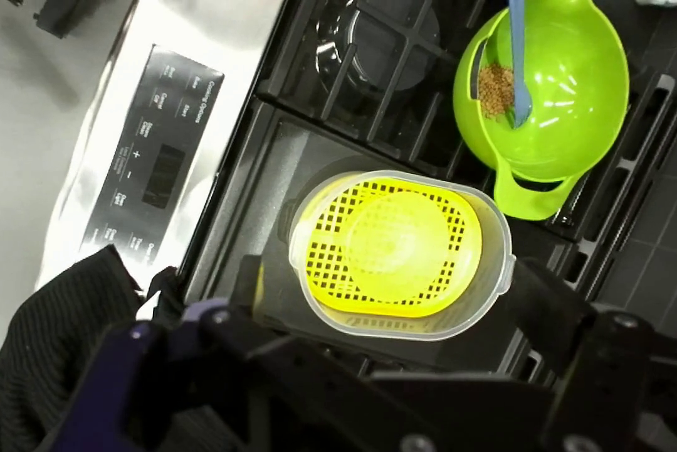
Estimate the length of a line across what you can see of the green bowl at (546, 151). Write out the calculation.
Real size ≈ 17.8 cm
Opposite edges: (467, 144), (626, 62)
Size in the image = sqrt((626 - 467)^2 + (144 - 62)^2) = 179 px
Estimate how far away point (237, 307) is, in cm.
12.4
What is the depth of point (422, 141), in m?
0.540
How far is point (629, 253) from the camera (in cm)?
69.0
